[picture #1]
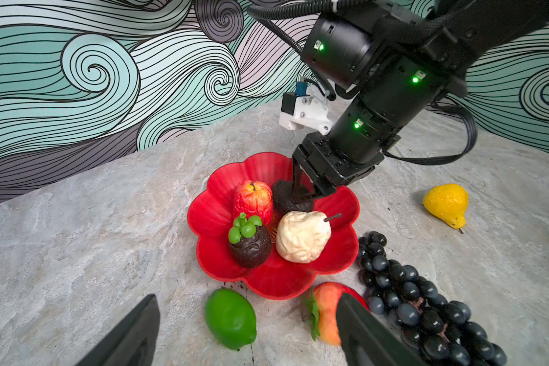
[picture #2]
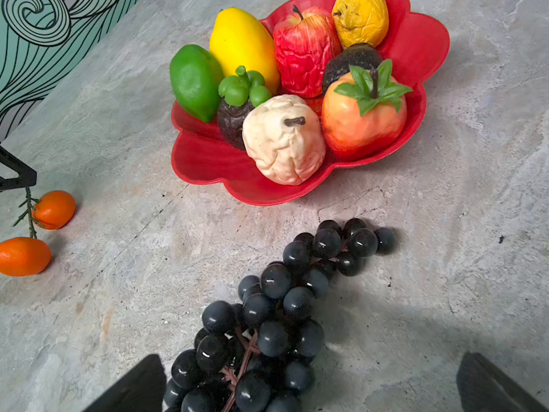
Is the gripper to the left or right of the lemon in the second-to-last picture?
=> left
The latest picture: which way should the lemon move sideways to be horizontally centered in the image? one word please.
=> left
